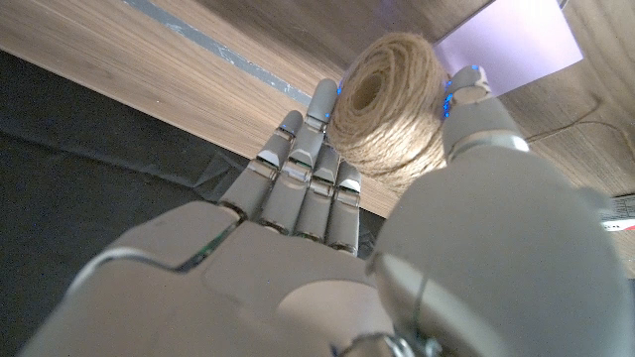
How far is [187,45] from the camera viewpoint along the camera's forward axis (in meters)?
0.229

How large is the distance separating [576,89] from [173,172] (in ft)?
1.782

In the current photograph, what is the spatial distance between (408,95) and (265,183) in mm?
75

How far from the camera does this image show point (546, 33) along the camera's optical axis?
0.142 meters

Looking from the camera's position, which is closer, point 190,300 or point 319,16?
point 190,300

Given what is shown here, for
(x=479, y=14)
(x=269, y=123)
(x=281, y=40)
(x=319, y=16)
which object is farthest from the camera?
(x=269, y=123)

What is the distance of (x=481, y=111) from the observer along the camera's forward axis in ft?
0.255

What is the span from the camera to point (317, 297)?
63mm

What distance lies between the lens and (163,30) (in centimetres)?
22.0

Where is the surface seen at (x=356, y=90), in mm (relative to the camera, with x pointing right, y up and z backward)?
(19, 47, -116)

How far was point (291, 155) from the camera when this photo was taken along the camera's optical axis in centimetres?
12.4

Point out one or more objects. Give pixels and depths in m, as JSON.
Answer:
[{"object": "sticky note", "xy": [511, 50], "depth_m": 0.155}, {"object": "ball", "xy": [382, 113], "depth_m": 0.096}]

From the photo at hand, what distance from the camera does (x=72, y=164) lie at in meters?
0.364

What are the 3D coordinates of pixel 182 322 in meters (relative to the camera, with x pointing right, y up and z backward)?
(-0.030, -0.027, -0.047)

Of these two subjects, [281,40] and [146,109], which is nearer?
[281,40]

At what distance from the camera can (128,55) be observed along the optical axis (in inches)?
10.52

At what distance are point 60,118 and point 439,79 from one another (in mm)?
559

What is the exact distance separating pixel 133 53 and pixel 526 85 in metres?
0.404
